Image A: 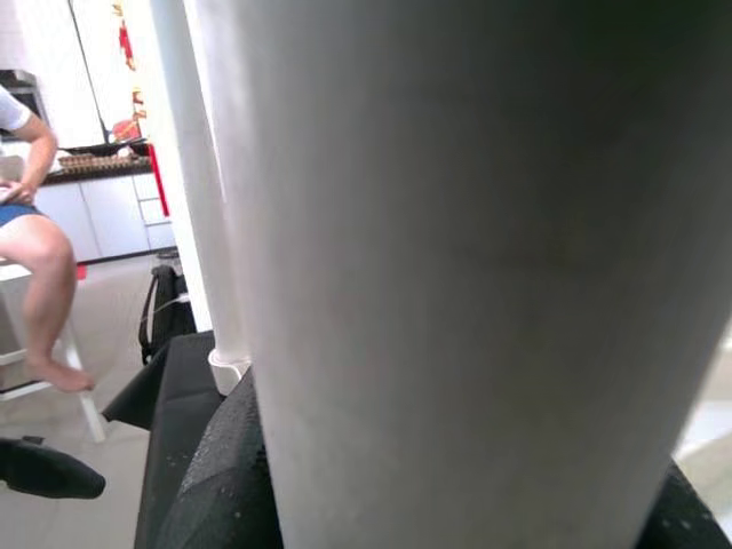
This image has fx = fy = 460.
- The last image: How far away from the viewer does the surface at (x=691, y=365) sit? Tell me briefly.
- Approximately 5.2cm.
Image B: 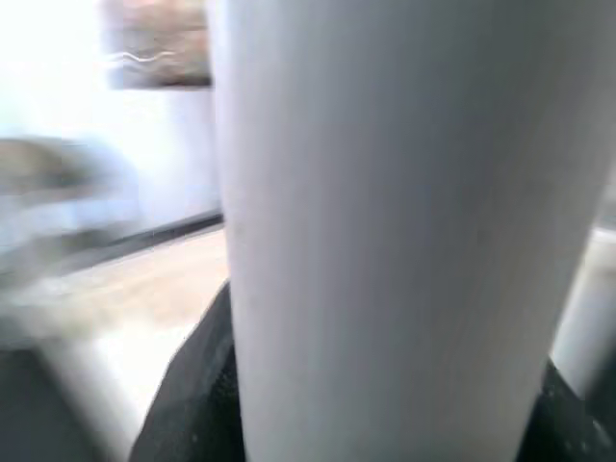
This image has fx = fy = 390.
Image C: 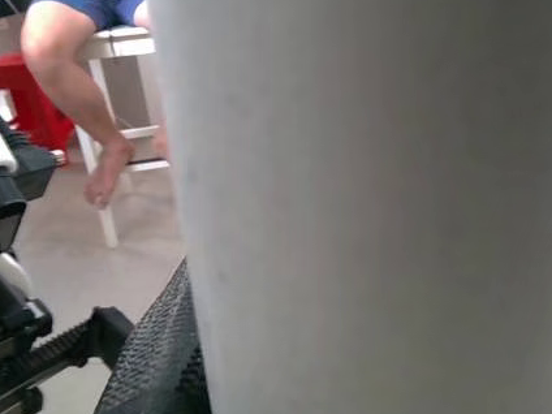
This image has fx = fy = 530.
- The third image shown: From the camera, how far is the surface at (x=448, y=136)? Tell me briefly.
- About 4.4cm from the camera.
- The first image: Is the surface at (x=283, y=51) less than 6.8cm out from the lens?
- yes
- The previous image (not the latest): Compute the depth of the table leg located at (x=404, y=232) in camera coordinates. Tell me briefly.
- Somewhere near 4.6cm.
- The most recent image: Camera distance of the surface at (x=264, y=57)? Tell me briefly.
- Estimated at 4.5cm.
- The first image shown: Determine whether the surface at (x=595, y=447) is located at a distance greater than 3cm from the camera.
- yes
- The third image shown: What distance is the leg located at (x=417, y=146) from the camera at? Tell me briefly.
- Somewhere near 4.5cm.
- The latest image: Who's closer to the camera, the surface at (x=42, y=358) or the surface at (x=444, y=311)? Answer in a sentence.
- I'd say the surface at (x=444, y=311).
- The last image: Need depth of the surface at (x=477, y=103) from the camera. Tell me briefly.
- 4.2cm from the camera.
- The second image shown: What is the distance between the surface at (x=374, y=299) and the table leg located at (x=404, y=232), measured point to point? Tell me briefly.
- Around 1.0cm.
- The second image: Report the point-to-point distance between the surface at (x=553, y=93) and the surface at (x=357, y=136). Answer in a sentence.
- They're about 2.1cm apart.
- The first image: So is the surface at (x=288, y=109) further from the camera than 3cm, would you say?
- yes
